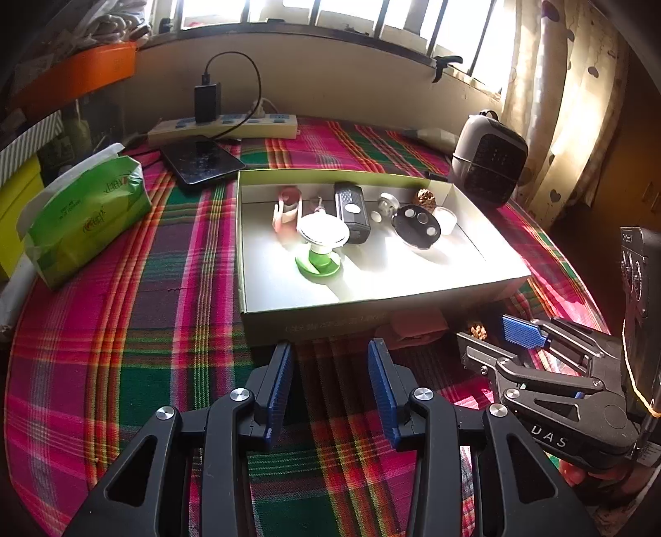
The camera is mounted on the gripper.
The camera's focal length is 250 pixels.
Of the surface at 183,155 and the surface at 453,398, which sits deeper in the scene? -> The surface at 183,155.
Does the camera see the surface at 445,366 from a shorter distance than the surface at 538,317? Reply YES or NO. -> YES.
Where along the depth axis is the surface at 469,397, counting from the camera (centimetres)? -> Roughly 13.8cm.
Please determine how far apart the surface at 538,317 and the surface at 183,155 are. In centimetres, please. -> Roughly 46.2cm.
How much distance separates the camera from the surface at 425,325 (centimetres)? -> Roughly 14.4cm.
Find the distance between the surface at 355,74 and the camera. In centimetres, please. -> Roughly 41.1cm.
